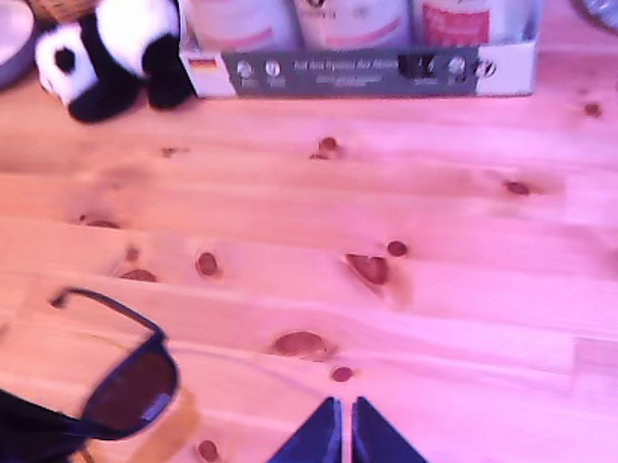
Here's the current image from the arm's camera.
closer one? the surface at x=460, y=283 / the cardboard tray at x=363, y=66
the surface at x=460, y=283
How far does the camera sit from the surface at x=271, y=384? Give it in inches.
approximately 18.4 in
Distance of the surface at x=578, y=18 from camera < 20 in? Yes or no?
no
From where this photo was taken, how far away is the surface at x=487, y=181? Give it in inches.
approximately 21.1 in
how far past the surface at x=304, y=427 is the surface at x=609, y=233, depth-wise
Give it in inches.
approximately 14.8 in
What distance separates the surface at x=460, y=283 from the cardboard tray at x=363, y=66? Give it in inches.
approximately 8.5 in
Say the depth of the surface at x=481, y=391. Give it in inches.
approximately 17.1 in
